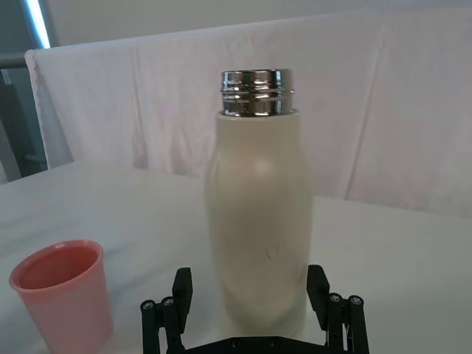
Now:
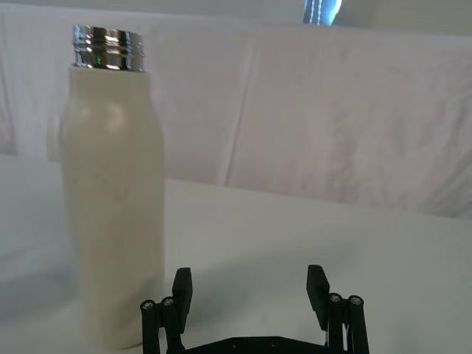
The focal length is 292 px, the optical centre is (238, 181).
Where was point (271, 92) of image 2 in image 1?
[405, 90]
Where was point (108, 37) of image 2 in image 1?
[257, 81]
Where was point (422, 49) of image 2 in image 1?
out of view
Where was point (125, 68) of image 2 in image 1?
[275, 112]
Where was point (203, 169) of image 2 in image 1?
[320, 179]
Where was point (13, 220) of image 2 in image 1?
[151, 236]
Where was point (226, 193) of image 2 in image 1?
[349, 208]
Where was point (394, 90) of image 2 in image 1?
out of view
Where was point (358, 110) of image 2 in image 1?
out of view
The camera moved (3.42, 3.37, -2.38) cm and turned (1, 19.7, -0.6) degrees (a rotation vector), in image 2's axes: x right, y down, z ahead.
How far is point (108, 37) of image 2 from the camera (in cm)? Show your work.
In image 1: (257, 81)
Lens distortion: small
Without the rotation = (257, 81) rotated by (-1, -19.7, 0.6) degrees = (156, 83)
Shift in x = 156 - 108 = 48 px
Pixels from centre = 156 - 238 = -82 px
Depth = (focal length * move right - pixels from centre * move ahead) / shift = (292 * 3.42 - (-82) * (-2.38)) / 48 = (998.64 - 195.16) / 48 = 803.48 / 48 = 16.7 cm
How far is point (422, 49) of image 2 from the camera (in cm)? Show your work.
In image 1: out of view, so can't triangulate
Depth: about 49.2 cm
